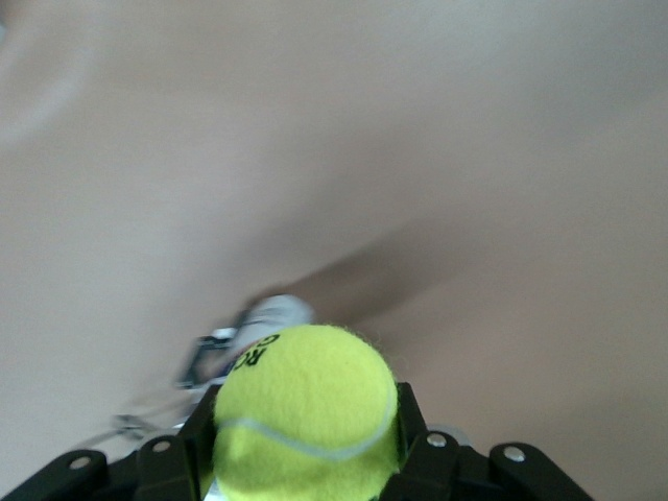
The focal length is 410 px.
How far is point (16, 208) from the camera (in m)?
0.486
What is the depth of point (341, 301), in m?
0.483
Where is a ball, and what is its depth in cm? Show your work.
Position in the image: (305, 412)
Edges: (214, 412), (396, 412)
Apparent size = 396 − 214 = 182 px
Real size ≈ 6.1 cm
Depth = focal length × real size ÷ apparent size = 410 × 6.1 ÷ 182 = 13.7 cm
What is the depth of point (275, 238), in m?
0.463
